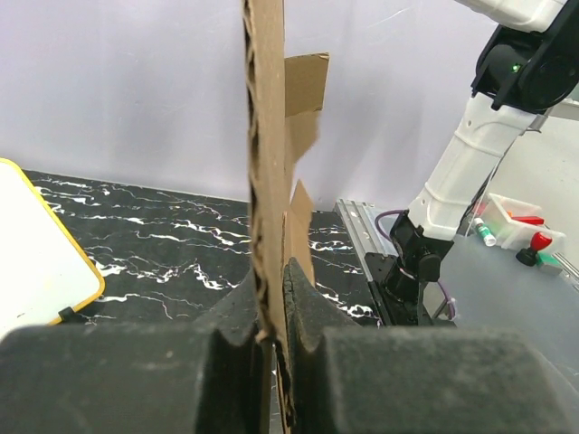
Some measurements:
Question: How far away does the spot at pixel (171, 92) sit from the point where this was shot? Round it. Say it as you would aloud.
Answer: sixty-five centimetres

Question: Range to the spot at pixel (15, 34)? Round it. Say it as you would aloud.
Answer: fifty-nine centimetres

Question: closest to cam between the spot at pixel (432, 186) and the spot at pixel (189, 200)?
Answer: the spot at pixel (432, 186)

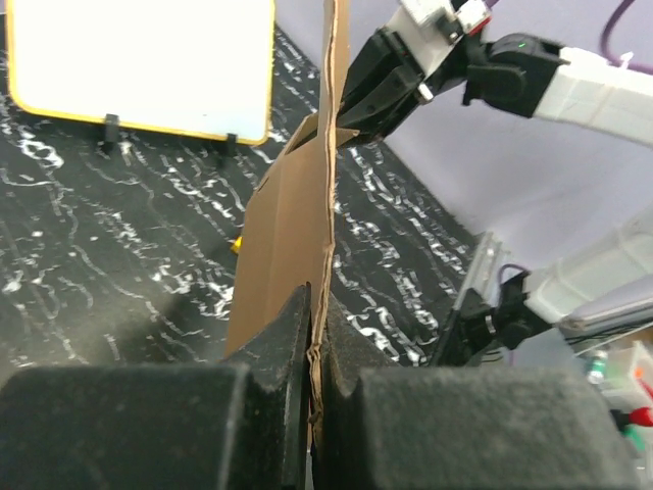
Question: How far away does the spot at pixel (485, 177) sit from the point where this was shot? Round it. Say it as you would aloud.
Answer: eighty-one centimetres

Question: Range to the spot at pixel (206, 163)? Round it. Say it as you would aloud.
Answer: fifty-four centimetres

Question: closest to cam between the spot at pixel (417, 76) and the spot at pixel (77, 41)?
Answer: the spot at pixel (417, 76)

